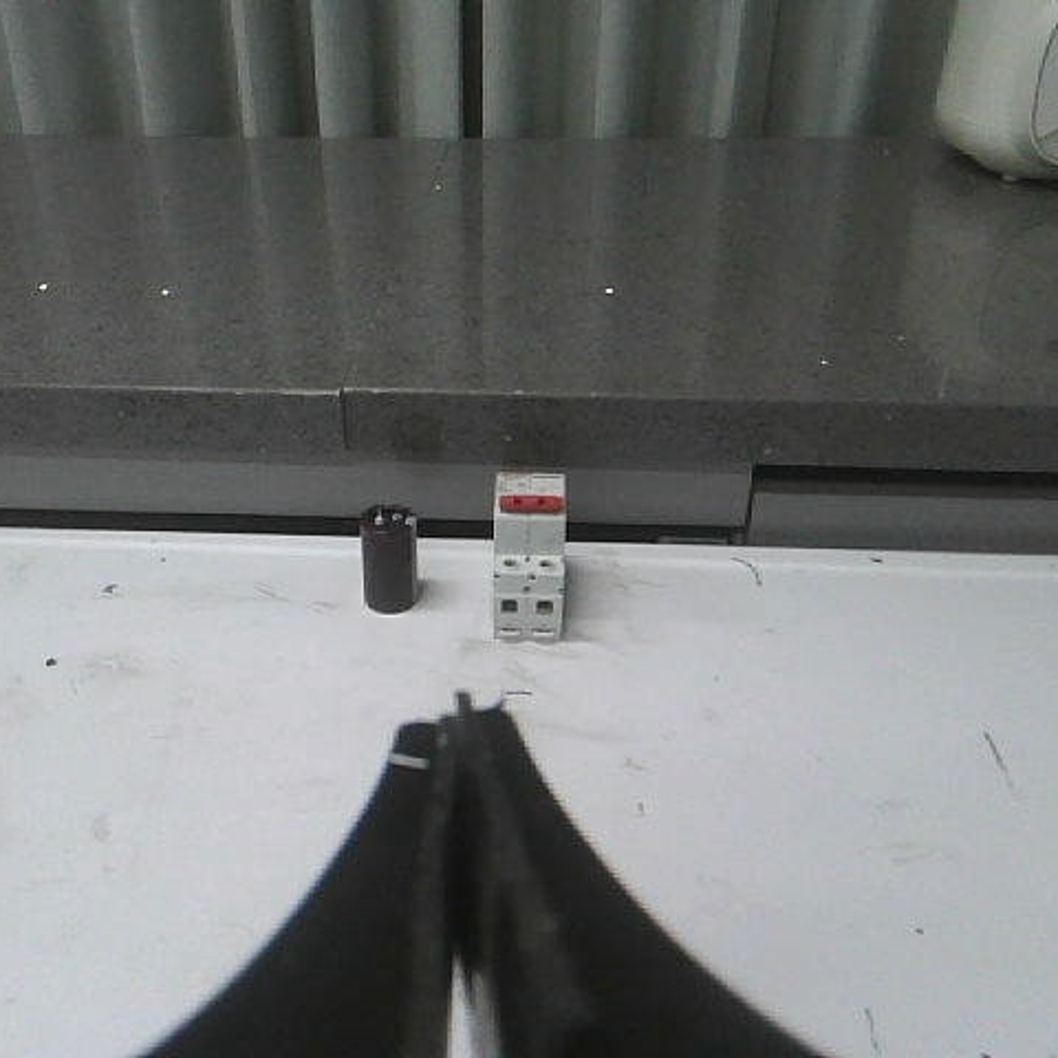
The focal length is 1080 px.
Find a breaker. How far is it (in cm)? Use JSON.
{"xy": [527, 516], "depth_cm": 52.7}
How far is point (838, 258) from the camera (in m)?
0.76
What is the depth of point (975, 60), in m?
0.92
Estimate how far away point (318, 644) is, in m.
0.55
